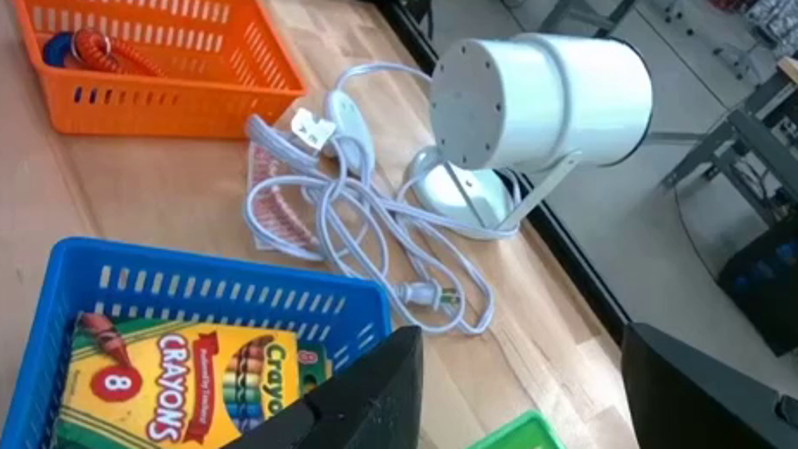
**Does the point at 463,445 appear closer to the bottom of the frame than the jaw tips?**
yes

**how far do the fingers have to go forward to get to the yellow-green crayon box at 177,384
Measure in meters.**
0.116 meters

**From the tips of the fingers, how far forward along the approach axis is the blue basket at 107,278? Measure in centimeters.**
13.6 centimeters

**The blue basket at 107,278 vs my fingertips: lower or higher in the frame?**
higher

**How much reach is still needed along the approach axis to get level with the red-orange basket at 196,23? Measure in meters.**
0.348 meters

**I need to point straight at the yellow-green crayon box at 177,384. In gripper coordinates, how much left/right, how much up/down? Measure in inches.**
left by 5.8 inches and down by 3.2 inches

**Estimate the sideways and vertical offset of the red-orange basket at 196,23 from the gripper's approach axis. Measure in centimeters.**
left by 22.2 centimeters and up by 7.5 centimeters

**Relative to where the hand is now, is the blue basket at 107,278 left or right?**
left

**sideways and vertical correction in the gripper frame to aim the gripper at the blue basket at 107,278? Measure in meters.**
left by 0.180 meters and down by 0.040 meters

